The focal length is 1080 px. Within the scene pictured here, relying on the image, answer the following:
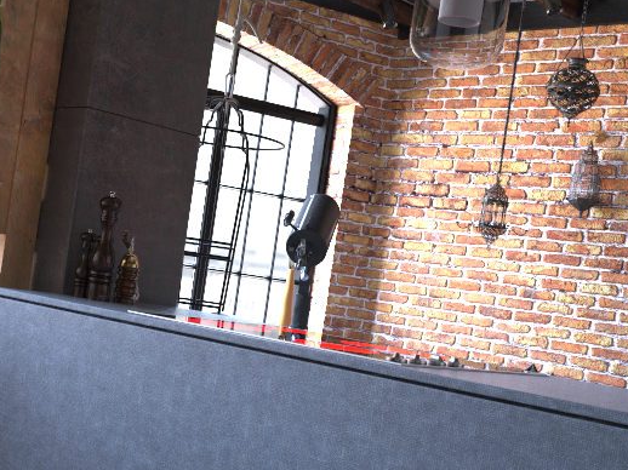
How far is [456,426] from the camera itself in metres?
1.71

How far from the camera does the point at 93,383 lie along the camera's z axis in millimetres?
2340

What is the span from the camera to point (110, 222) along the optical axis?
2721mm

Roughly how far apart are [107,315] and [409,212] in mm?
4424

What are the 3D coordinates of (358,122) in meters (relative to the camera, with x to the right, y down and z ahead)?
(0.27, -0.69, 6.75)

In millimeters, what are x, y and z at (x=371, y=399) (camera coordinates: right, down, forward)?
(98, 280, 1829)

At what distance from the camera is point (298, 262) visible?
538 cm

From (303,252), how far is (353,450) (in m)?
3.59

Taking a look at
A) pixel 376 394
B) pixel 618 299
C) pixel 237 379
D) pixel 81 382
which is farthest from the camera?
pixel 618 299

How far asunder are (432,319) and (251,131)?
126 feet

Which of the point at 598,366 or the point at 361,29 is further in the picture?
the point at 361,29

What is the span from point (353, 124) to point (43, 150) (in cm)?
397

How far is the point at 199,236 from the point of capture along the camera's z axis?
21.4 feet

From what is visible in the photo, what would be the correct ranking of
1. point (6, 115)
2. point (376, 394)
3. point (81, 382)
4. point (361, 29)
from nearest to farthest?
point (376, 394)
point (81, 382)
point (6, 115)
point (361, 29)

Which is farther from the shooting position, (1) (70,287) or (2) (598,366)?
(2) (598,366)

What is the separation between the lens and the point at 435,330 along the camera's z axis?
639 centimetres

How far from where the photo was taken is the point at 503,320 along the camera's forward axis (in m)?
6.09

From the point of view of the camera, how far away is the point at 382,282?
22.0ft

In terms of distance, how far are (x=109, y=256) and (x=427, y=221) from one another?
13.1 feet

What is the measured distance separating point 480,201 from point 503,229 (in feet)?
1.45

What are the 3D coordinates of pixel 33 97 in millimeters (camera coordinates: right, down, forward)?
(-756, -371, 2881)

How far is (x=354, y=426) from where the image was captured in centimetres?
185

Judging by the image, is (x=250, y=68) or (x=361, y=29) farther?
(x=250, y=68)
